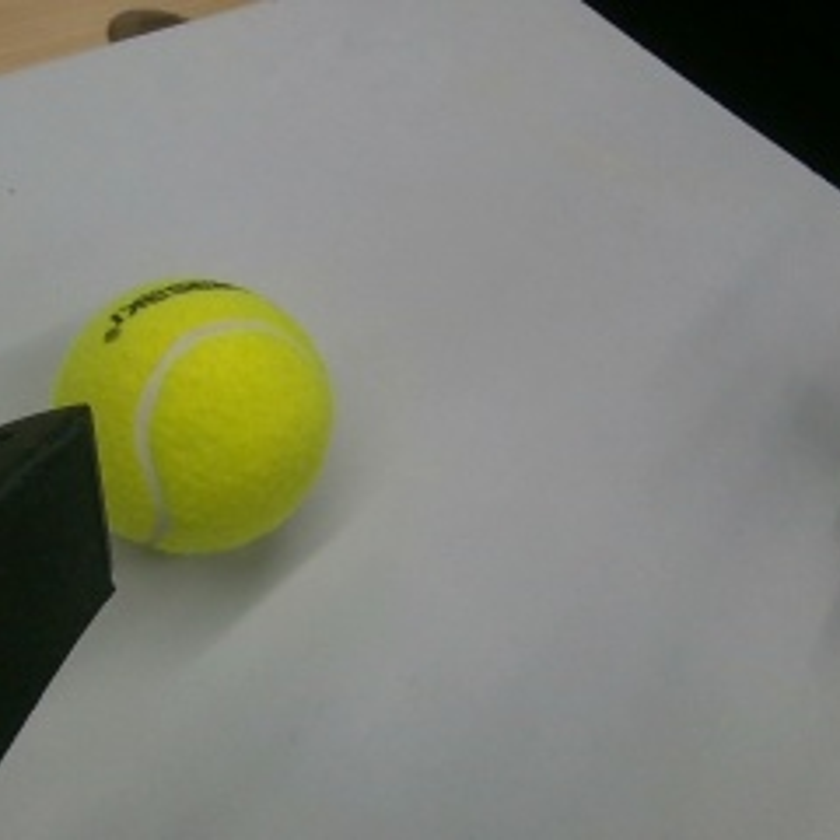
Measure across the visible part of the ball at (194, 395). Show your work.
Physical span: about 6.3 cm
Endpoints: (144, 289), (261, 536)
Span in pixels = sqrt((261 - 144)^2 + (536 - 289)^2) = 273 px
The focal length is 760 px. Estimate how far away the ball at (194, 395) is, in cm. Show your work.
Depth = focal length * physical span / span in pixels = 760 * 6.3 / 273 = 17.5 cm
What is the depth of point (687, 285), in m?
0.34
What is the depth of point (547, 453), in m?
0.26
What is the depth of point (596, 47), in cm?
43.2
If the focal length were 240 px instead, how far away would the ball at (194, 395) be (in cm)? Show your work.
Depth = focal length * physical span / span in pixels = 240 * 6.3 / 273 = 5.5 cm
